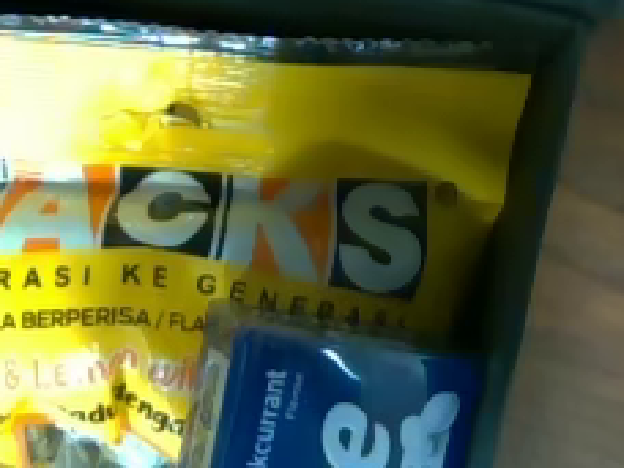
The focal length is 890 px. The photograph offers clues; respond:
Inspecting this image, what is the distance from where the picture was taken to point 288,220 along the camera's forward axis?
0.142 metres

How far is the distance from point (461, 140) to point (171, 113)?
0.152ft

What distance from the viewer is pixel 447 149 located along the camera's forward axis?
0.144 meters

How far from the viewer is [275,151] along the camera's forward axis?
143mm

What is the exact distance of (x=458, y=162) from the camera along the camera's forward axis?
14.5 centimetres

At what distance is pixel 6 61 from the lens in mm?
141

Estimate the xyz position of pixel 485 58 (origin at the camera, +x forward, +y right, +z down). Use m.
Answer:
(0.137, 0.026, -0.026)

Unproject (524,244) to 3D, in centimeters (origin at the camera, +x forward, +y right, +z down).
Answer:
(13.1, 3.0, 0.2)

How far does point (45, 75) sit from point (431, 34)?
0.061 meters

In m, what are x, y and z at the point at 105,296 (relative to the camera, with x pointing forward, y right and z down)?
(0.136, -0.032, 0.010)

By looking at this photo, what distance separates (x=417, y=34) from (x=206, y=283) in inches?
1.93

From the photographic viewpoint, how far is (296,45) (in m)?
0.136

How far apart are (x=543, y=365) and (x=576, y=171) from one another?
0.043 meters

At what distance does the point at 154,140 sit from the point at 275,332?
0.132 ft

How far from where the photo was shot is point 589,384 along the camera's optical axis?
201mm

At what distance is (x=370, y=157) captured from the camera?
144mm

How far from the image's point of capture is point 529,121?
0.138m

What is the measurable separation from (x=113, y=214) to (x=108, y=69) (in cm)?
2.3
